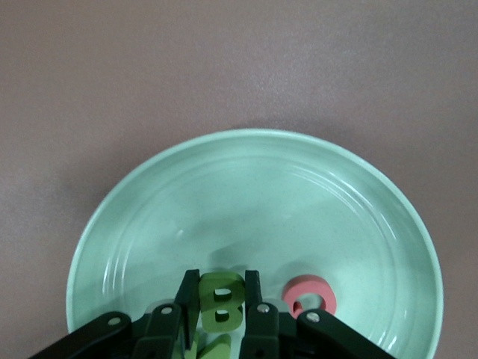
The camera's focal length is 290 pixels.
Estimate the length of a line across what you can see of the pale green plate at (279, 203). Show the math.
True span ≈ 17.3 cm
Edge pixels: (89, 223), (435, 252)
Apparent span = √((435 - 89)² + (252 - 223)²) = 347 px
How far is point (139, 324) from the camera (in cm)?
11.5
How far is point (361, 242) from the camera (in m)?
0.166
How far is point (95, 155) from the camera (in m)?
0.164
